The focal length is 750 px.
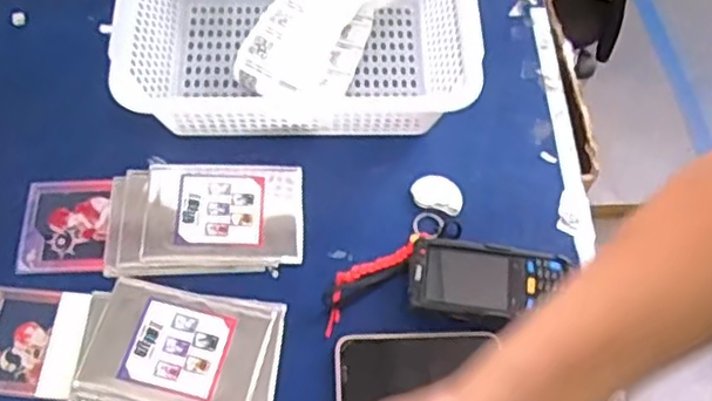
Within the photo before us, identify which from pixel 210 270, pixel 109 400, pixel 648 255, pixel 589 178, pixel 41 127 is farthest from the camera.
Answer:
pixel 589 178

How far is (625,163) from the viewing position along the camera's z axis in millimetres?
1842

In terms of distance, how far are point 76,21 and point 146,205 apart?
275 millimetres

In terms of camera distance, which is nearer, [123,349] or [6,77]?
[123,349]

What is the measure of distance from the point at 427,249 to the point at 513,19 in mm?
353

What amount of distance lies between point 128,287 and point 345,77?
32.7cm

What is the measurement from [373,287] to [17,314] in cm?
33.5

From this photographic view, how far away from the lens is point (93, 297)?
2.307ft

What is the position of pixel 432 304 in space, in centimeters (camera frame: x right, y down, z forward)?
(7.0, 9.5, 68.5)

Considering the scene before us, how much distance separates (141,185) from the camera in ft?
2.488

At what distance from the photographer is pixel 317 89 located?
808 mm

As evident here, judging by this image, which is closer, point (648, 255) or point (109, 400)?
point (648, 255)

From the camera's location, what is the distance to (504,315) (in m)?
0.684

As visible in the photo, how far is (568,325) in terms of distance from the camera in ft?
1.313

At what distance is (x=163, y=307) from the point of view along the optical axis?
0.691 meters

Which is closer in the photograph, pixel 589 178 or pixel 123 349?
pixel 123 349

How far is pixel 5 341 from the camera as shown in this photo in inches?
26.90

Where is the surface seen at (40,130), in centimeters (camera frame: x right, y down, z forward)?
(-33.8, -7.5, 80.4)

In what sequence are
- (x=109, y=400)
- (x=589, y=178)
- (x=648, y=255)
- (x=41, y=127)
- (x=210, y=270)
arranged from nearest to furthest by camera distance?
(x=648, y=255), (x=109, y=400), (x=210, y=270), (x=41, y=127), (x=589, y=178)

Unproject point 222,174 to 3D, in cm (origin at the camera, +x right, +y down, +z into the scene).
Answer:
(-13.8, -2.7, 77.4)

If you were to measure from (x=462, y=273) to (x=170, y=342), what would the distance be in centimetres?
27.5

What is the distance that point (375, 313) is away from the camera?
709mm

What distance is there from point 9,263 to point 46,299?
0.055 metres
